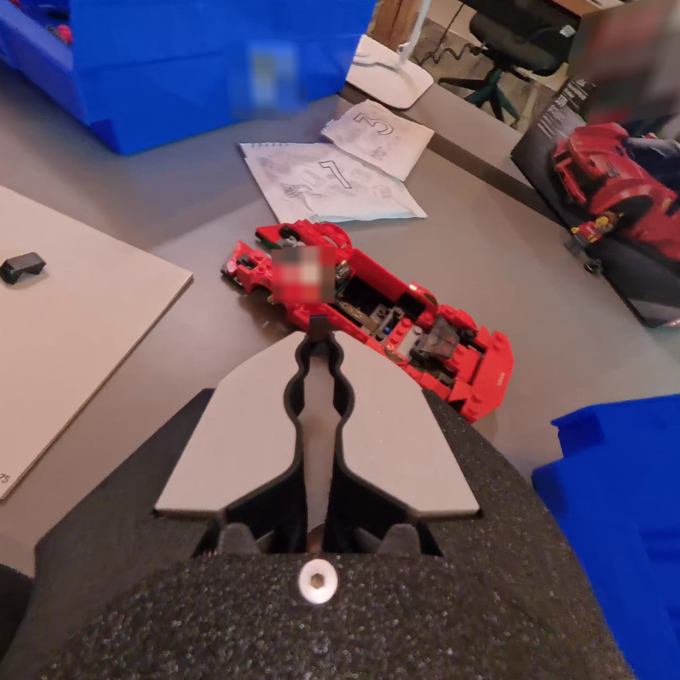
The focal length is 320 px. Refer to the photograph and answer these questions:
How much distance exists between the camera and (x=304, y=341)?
0.383ft

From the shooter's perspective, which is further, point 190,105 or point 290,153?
point 290,153

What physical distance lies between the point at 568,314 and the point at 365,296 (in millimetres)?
187

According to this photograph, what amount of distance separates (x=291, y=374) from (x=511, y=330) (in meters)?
0.208

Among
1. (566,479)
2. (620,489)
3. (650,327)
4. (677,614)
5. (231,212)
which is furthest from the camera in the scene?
(650,327)

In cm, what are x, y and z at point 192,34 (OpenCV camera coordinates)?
(-8.8, -17.9, 19.9)

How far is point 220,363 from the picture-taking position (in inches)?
6.36

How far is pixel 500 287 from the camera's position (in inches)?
10.81

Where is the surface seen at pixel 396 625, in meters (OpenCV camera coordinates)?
(0.008, 0.040, 0.043)

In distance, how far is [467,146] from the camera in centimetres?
40.5

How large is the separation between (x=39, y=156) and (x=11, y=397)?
0.159 m

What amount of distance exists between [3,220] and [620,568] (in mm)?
326

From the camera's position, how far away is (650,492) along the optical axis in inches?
4.97

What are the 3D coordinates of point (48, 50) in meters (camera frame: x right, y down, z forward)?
(-0.149, -0.147, 0.167)

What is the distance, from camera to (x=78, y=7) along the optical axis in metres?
0.149

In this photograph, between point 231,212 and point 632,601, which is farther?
point 231,212

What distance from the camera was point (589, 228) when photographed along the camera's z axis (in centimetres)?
32.8

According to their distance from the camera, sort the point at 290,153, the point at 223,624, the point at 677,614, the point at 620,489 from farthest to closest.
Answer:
the point at 290,153 > the point at 620,489 > the point at 677,614 > the point at 223,624

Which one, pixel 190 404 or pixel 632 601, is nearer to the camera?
pixel 190 404

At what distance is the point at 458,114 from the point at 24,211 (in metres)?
0.484

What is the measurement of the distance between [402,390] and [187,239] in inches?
6.69

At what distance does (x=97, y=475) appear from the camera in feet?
0.394

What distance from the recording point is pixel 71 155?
0.202m
